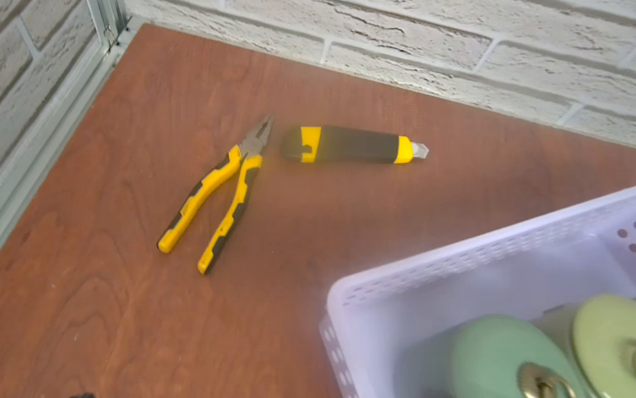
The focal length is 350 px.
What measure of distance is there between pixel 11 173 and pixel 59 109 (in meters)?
0.083

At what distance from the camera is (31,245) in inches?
10.35

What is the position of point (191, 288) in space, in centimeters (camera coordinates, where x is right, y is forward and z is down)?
(-10.9, 28.0, 7.2)

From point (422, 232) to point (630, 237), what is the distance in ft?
0.621

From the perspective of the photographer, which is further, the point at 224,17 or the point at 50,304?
the point at 224,17

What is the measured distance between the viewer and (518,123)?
0.480 m

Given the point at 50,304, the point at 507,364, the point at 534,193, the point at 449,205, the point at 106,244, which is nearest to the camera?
the point at 507,364

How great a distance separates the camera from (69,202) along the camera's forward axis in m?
0.290

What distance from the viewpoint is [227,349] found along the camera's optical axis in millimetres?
266

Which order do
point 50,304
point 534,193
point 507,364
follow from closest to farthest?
point 507,364 → point 50,304 → point 534,193

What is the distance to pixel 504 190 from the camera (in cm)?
41.9

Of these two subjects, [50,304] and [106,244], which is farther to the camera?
[106,244]

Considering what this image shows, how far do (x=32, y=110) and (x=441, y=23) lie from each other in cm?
47.5

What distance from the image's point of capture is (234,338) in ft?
0.890

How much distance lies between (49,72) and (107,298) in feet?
0.895

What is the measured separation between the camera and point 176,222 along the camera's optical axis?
287 millimetres

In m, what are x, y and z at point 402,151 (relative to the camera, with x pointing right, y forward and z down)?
(0.087, 0.395, -0.047)

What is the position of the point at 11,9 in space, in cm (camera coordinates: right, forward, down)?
(-29.7, 29.4, -17.3)

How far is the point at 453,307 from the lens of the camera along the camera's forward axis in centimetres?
33.0

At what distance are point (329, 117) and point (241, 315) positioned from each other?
234mm

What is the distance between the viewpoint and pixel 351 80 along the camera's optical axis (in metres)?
0.448

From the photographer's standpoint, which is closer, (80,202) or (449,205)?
(80,202)

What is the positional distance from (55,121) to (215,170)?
0.199 meters
